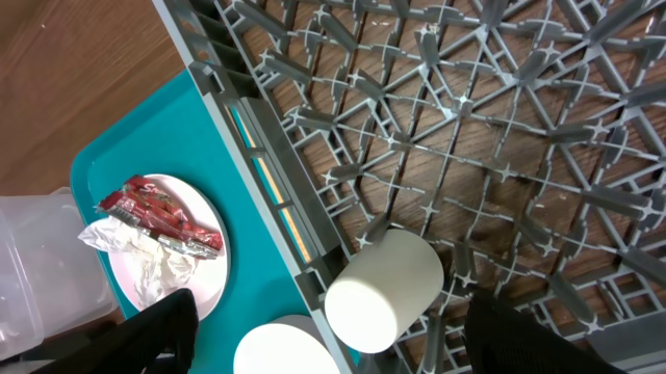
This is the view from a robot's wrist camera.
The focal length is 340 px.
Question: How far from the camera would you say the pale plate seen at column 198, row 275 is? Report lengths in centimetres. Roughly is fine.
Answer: The depth is 41 cm.

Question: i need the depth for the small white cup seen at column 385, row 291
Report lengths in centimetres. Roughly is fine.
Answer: It's 23 cm away.

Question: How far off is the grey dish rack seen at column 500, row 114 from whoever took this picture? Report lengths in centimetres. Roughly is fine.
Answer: 28 cm from the camera.

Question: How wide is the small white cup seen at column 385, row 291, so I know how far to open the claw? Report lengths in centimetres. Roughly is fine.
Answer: Probably around 6 cm.

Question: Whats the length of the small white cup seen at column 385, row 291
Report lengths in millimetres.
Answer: I make the small white cup seen at column 385, row 291 about 104 mm.

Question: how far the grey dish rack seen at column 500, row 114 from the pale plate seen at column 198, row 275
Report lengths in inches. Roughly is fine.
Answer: Straight line: 14 in.

